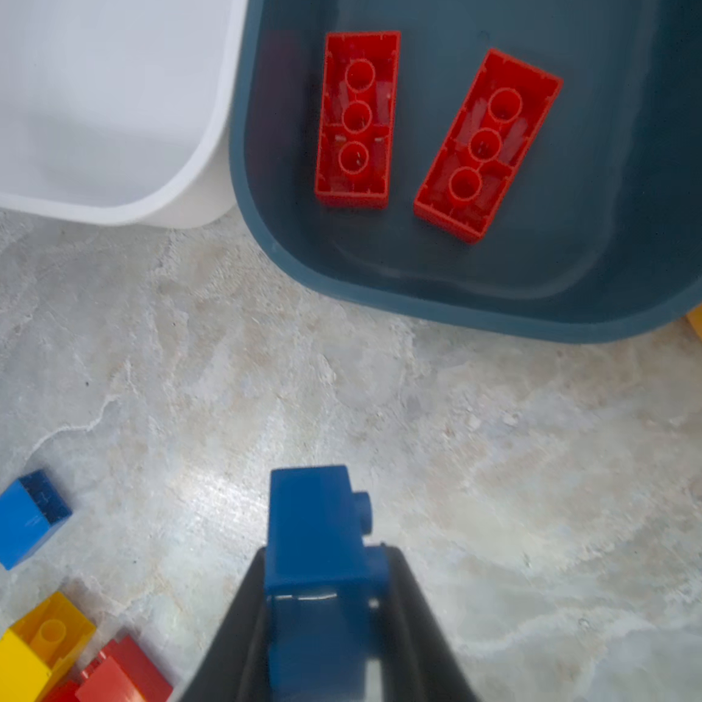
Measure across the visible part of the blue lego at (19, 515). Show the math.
Actual span ≈ 3.4 cm
Edges: (0, 495), (44, 541)
Span in pixels = √((44 − 0)² + (541 − 495)²) = 64 px
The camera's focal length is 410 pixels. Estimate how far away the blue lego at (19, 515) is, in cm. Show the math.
Depth = focal length × actual span ÷ span in pixels = 410 × 3.4 ÷ 64 = 21.8 cm
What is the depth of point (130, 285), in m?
0.223
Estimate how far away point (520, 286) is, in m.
0.182
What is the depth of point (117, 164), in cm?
21.9
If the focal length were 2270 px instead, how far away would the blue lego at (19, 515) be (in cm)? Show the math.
Depth = focal length × actual span ÷ span in pixels = 2270 × 3.4 ÷ 64 = 120.6 cm
